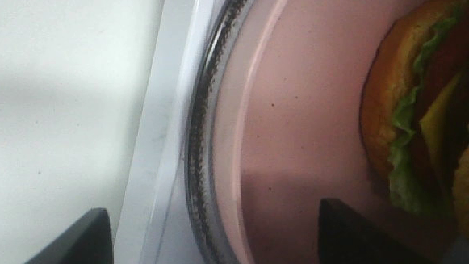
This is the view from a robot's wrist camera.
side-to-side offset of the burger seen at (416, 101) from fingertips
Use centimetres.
right by 8.4 centimetres
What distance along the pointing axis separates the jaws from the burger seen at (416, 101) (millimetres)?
55 millimetres
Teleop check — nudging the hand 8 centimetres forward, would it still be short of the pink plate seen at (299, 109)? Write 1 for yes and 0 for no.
0
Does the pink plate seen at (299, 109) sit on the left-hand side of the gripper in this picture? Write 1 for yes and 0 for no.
0
